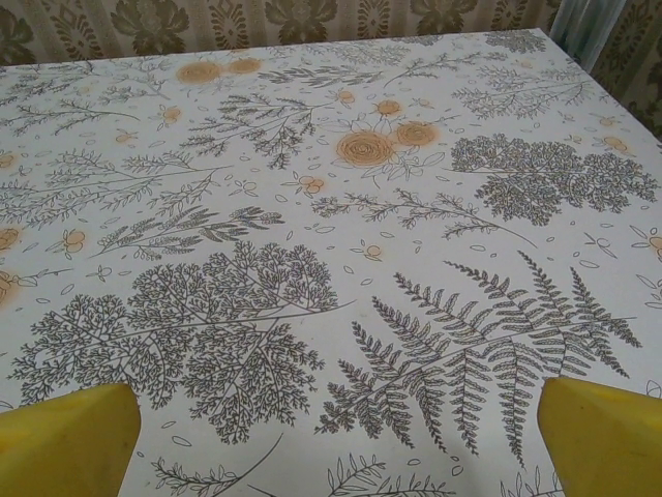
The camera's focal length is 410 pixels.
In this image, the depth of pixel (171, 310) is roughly 0.21 m.
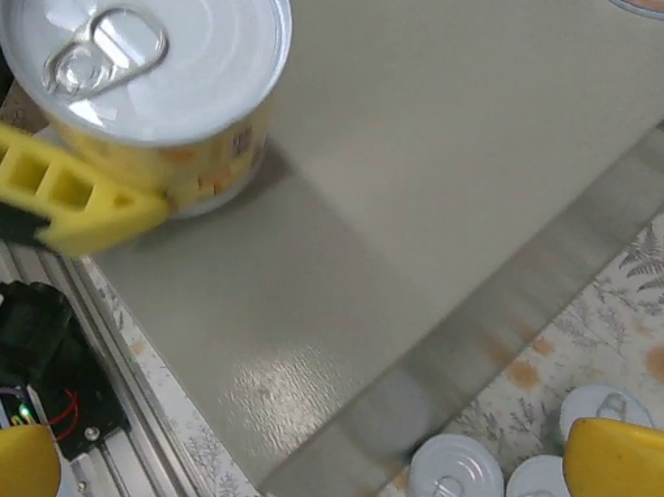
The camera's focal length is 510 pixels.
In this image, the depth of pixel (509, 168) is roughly 0.22 m.
